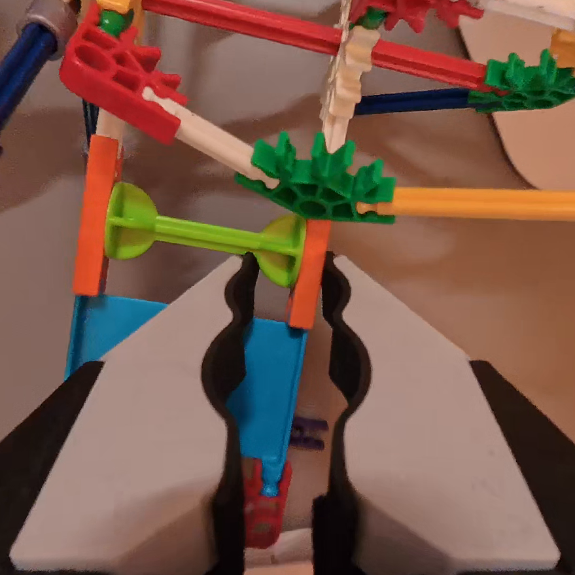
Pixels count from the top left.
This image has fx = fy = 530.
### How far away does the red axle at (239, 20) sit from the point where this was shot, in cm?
12.5

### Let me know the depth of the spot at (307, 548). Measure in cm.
20.3

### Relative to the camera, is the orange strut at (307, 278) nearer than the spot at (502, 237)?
Yes

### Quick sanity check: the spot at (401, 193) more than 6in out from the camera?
No

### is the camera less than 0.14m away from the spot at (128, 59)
Yes

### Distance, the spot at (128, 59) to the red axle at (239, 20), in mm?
31

